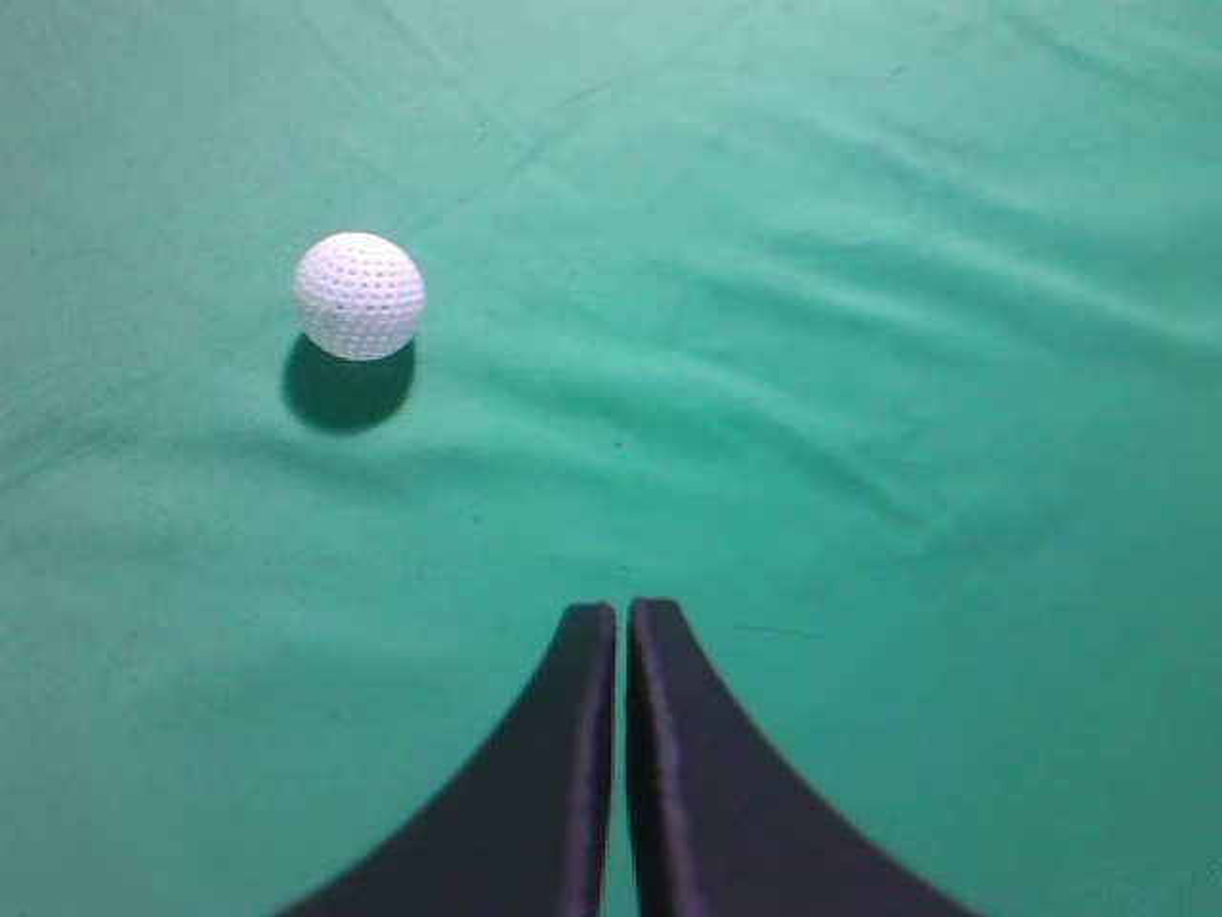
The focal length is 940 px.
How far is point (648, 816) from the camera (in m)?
0.094
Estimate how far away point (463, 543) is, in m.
0.298
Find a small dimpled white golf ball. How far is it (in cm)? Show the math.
Pixel: (358, 287)
Edges: (296, 297), (424, 297)
Span in pixels = 424 - 296 = 128 px
Real span ≈ 3.8 cm
Depth = focal length · real span / span in pixels = 940 · 3.8 / 128 = 27.9 cm
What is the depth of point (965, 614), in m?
0.309
